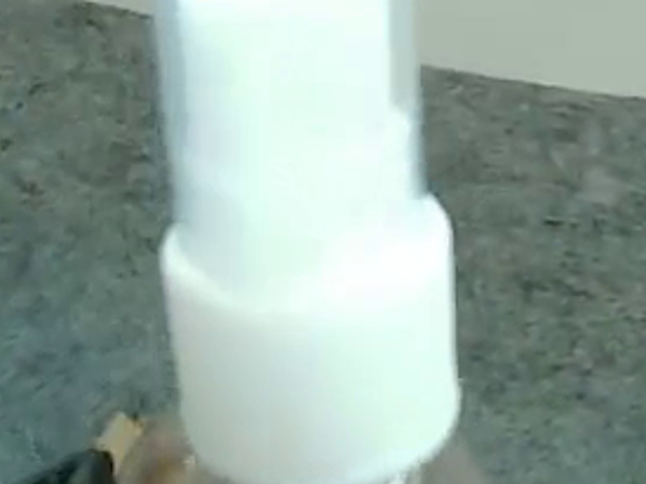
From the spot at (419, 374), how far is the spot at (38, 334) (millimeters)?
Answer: 163
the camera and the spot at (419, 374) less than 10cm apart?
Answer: yes
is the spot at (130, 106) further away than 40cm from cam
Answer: no
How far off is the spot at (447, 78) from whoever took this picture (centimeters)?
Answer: 29.0
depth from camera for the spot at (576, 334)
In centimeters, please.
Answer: 23.1
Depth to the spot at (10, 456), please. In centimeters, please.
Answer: 20.6
